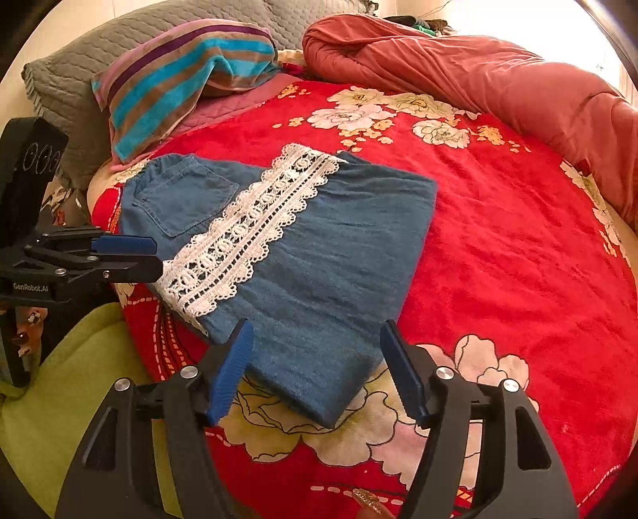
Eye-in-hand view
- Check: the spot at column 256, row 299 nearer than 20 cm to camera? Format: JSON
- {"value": true}
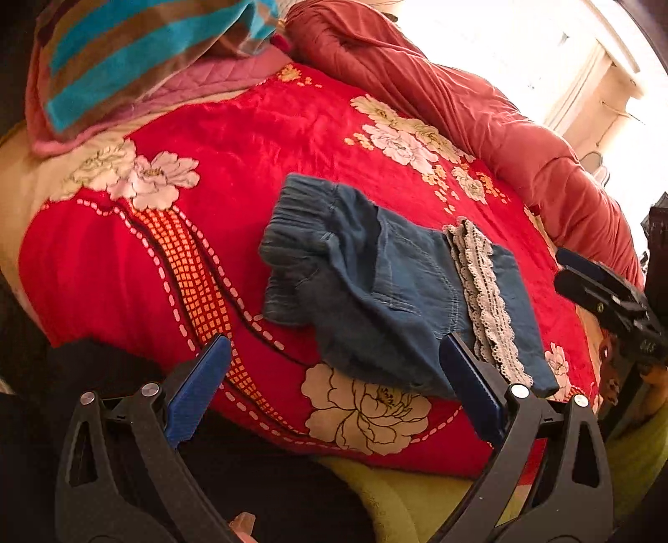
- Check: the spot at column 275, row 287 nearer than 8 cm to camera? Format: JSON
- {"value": false}
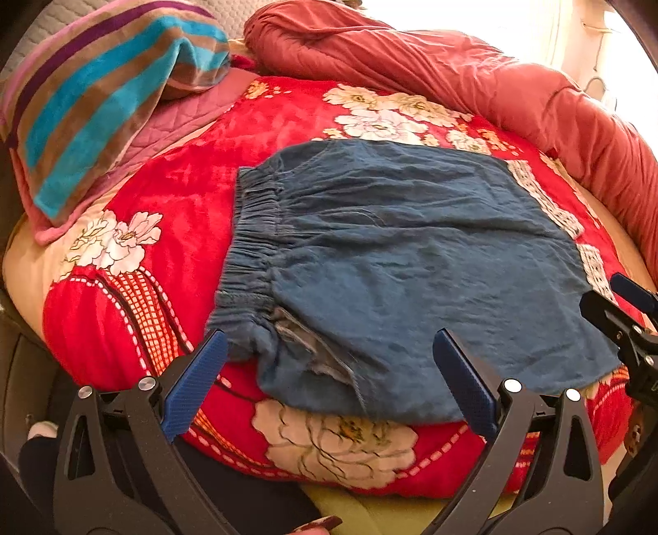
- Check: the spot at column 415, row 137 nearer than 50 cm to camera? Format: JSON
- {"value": true}
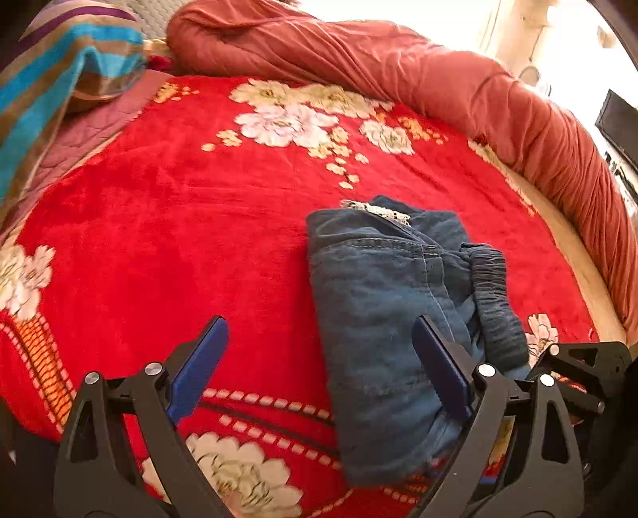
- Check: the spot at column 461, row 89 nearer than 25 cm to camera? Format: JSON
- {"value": false}
